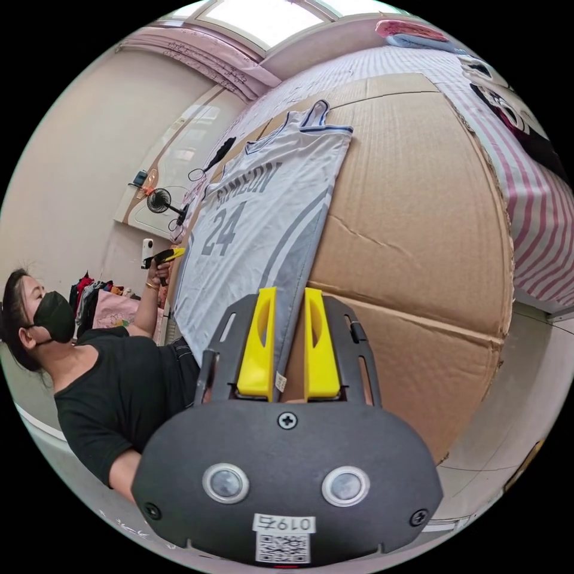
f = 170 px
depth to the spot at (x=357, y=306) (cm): 15.5
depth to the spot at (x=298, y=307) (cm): 19.5
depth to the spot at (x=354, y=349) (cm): 7.4
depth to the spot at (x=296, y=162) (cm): 26.8
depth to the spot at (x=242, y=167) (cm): 43.0
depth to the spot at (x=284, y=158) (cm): 29.7
